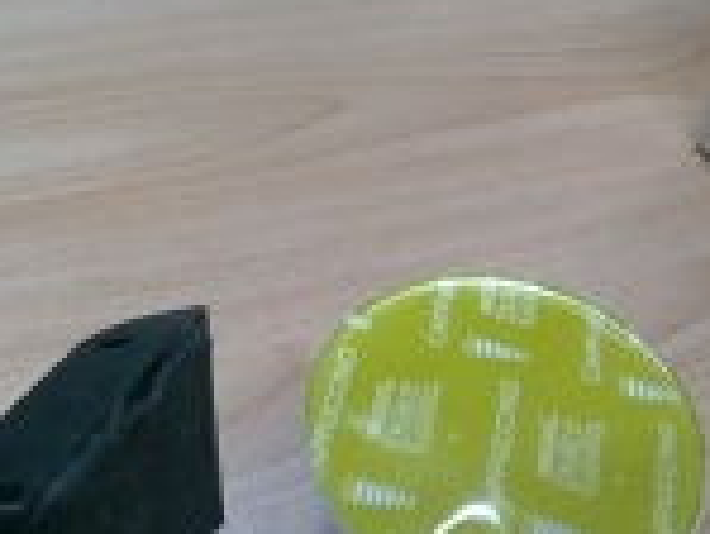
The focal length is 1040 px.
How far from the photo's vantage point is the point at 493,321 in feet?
0.460

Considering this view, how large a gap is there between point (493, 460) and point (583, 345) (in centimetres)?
2.2

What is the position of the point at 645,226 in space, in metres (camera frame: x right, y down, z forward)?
(0.059, -0.008, 0.205)

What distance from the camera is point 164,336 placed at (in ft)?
0.307

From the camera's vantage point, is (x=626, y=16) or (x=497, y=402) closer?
(x=497, y=402)

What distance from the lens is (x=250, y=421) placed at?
0.172m

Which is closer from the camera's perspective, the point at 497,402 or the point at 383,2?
the point at 497,402

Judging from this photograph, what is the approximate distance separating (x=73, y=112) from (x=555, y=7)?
4.50 inches

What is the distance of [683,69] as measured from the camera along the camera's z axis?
0.781ft

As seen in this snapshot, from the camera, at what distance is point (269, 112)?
220mm

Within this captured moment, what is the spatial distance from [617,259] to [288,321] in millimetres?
65

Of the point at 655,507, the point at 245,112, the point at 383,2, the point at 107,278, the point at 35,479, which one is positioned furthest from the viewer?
the point at 383,2

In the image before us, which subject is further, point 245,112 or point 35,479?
point 245,112

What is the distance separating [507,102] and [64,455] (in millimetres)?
169

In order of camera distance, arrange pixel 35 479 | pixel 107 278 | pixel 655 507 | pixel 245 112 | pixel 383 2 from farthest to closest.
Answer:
pixel 383 2 → pixel 245 112 → pixel 107 278 → pixel 655 507 → pixel 35 479

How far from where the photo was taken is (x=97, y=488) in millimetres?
75

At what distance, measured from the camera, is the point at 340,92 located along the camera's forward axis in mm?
225

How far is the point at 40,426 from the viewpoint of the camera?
7.8cm

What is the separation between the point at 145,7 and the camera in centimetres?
23.9

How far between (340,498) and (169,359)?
0.043m

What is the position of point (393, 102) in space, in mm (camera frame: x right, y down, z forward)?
(9, -35, 225)

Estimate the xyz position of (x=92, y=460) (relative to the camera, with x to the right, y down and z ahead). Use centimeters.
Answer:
(-1.8, 1.4, 7.4)

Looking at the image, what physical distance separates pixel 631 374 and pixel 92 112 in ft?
0.422
